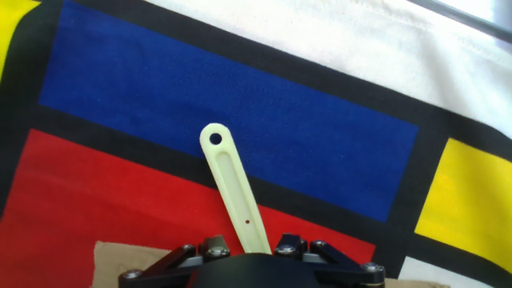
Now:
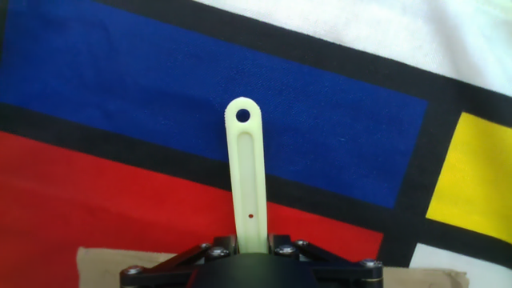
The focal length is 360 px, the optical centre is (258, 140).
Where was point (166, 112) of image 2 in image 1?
[186, 122]
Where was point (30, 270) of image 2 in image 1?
[49, 259]
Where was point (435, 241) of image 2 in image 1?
[423, 255]
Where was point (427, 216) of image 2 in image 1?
[416, 231]
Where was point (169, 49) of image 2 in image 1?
[193, 67]
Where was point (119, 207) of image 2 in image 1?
[137, 205]
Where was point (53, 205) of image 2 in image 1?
[77, 199]
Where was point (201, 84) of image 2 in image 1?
[219, 99]
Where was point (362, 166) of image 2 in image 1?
[358, 181]
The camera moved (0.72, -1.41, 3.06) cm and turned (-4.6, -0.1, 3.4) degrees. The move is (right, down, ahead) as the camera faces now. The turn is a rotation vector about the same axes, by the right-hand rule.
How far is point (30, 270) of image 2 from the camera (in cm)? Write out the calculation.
Match in image 1: (49, 259)
Lens distortion: small
With the camera's turn undone = (49, 259) rotated by (4.6, 0.1, -3.4) degrees = (61, 239)
Disparity in x = 61 - 30 = 31 px
Pixels from centre = 61 - 258 = -197 px
Depth = (focal length × move right - pixels from centre × move ahead) / disparity = (360 × 0.72 - (-197) × 3.06) / 31 = (259.2 - (-602.82)) / 31 = 862.02 / 31 = 27.8 cm
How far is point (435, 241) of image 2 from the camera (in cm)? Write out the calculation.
Match in image 1: (423, 255)
Lens distortion: small
With the camera's turn undone = (423, 255) rotated by (4.6, 0.1, -3.4) degrees = (426, 214)
Disparity in y = 214 - 241 = -27 px
Pixels from centre = 214 - 140 = 74 px
Depth = (focal length × move down - pixels from centre × move ahead) / disparity = (360 × (-1.41) - 74 × 3.06) / (-27) = (-507.6 - 226.44) / (-27) = -734.04 / (-27) = 27.2 cm
